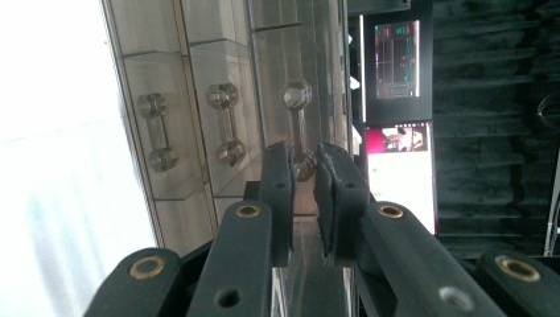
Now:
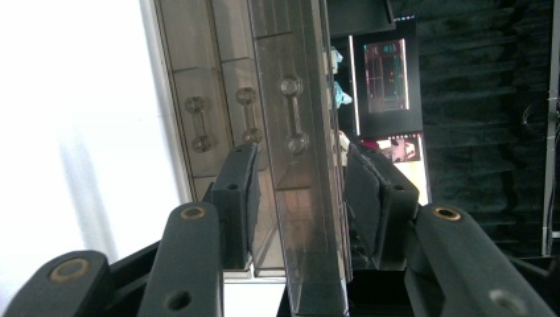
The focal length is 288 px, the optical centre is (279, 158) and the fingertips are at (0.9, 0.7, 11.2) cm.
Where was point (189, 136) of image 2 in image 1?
[146, 147]
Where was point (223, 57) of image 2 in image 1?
[192, 38]
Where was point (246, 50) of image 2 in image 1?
[225, 30]
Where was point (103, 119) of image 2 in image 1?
out of view
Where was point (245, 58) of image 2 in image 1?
[222, 40]
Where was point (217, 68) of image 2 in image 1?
[183, 52]
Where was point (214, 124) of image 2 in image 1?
[179, 133]
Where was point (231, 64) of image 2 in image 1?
[203, 47]
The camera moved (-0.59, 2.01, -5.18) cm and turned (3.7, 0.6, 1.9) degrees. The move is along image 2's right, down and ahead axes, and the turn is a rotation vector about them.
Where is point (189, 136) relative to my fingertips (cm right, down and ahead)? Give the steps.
In image 1: (146, 147)
Lens distortion: small
Corrected for the turn = (146, 147) rotated by (-3.7, -0.6, -1.9) degrees = (142, 170)
Disparity in x = 142 - 189 = -47 px
Pixels from centre = 142 - 279 = -137 px
Depth = (focal length · move right - pixels from centre · move ahead) / disparity = (288 · (-0.59) - (-137) · (-5.18)) / (-47) = (-169.92 - 709.66) / (-47) = -879.58 / (-47) = 18.7 cm
Right of the camera = (x - centre x) · depth / focal length = (189 - 279) · 18.7 / 288 = -5.8 cm
Down from the camera = (y - centre y) · depth / focal length = (136 - 158) · 18.7 / 288 = -1.4 cm
From the fingertips = (right, down, depth) - fingertips = (-5.8, -1.4, 18.7) - (0.9, 0.7, 11.2) = (-6.7, -2.1, 7.5) cm
Is that point where the fingertips would close? no
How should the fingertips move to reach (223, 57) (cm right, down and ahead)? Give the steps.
In image 1: (192, 38)
Lens distortion: small
Corrected for the turn = (192, 38) rotated by (-3.7, -0.6, -1.9) degrees = (187, 62)
Disparity in x = 187 - 223 = -36 px
Pixels from centre = 187 - 279 = -92 px
Depth = (focal length · move right - pixels from centre · move ahead) / disparity = (288 · (-0.59) - (-92) · (-5.18)) / (-36) = (-169.92 - 476.56) / (-36) = -646.48 / (-36) = 18.0 cm
Right of the camera = (x - centre x) · depth / focal length = (223 - 279) · 18.0 / 288 = -3.5 cm
Down from the camera = (y - centre y) · depth / focal length = (57 - 158) · 18.0 / 288 = -6.3 cm
From the fingertips = (right, down, depth) - fingertips = (-3.5, -6.3, 18.0) - (0.9, 0.7, 11.2) = (-4.4, -7.0, 6.8) cm
Is that point where the fingertips would close? no
